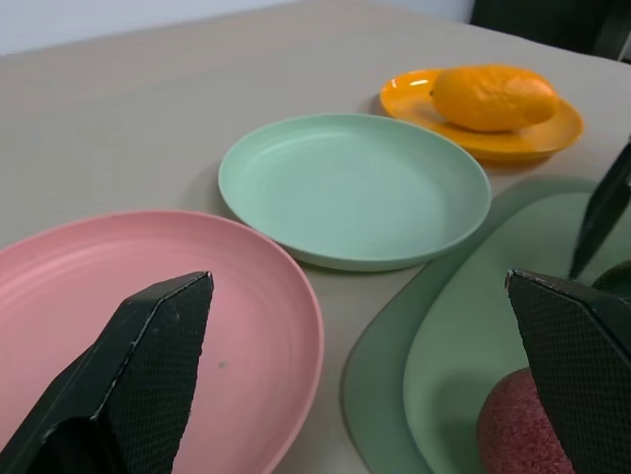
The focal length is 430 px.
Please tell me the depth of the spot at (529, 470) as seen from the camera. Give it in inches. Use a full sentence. The distance between the lens and the spot at (529, 470) is 5.2 inches.
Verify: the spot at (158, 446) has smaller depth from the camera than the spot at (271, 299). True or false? True
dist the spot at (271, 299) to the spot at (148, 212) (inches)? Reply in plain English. Straight-line distance, the spot at (271, 299) to the spot at (148, 212): 4.0 inches.
